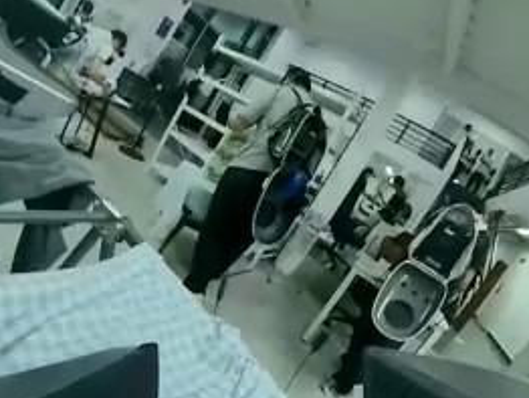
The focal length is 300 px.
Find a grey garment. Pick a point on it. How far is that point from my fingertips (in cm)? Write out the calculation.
Where the fingertips would meet: at (237, 344), depth ≈ 10.7 cm
Grey garment: at (267, 112), depth ≈ 179.2 cm
Forward = object depth - fingertip depth = 179.2 - 10.7 = 168.5 cm
Right of the fingertips ≈ 7.4 cm
Down from the fingertips ≈ -59.8 cm
Straight-line distance = √(forward² + right² + down²) = √(168.5² + 7.4² + (-59.8)²) = 178.9 cm
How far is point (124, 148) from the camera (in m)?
4.217
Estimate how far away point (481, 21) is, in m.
1.828
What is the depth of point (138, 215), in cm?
269.2
